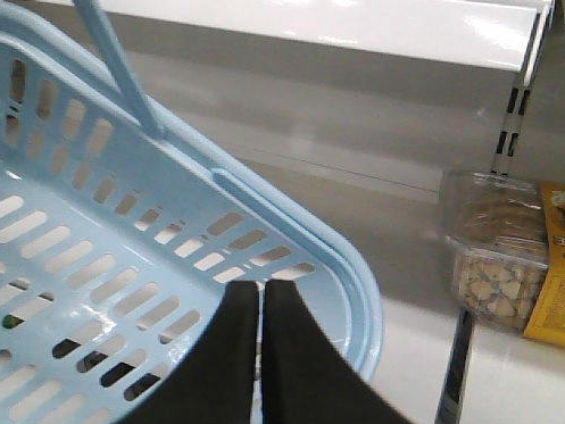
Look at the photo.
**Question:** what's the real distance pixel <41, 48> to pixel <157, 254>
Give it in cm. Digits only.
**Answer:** 15.0

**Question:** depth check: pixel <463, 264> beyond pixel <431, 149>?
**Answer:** No

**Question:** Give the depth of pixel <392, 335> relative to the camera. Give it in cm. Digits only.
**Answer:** 49.6

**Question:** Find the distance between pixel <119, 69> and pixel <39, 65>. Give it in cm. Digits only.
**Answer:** 5.0

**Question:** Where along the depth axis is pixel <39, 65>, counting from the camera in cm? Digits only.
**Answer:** 25.1

